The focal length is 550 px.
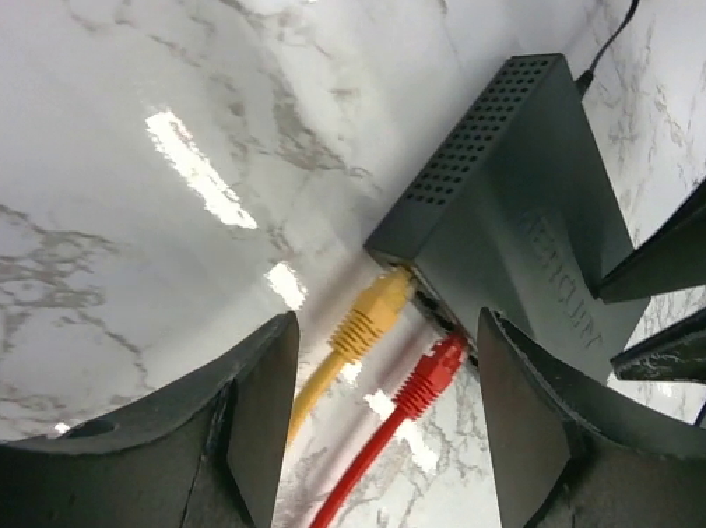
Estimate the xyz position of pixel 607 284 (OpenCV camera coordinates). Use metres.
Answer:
(0.113, 0.009, 0.236)

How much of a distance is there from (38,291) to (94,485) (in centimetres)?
9.6

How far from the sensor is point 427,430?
0.231 m

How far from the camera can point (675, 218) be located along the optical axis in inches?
8.27

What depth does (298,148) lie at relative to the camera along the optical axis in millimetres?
165

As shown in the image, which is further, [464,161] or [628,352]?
[628,352]

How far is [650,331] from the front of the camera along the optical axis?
35.6cm

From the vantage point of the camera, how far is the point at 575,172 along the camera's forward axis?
0.701 ft

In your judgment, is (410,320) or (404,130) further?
(410,320)

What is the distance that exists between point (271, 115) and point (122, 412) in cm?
9.8

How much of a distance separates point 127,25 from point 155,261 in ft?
0.189

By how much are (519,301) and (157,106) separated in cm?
14.3

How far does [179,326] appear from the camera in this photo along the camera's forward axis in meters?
0.155

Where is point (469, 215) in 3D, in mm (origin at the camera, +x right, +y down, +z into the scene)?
(39, -16, 180)

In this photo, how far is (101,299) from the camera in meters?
0.141

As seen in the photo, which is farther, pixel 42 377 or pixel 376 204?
pixel 376 204

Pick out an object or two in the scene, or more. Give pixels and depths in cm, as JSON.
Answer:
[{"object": "switch", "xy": [523, 217], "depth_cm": 19.9}]

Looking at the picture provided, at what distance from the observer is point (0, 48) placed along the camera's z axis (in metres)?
0.117
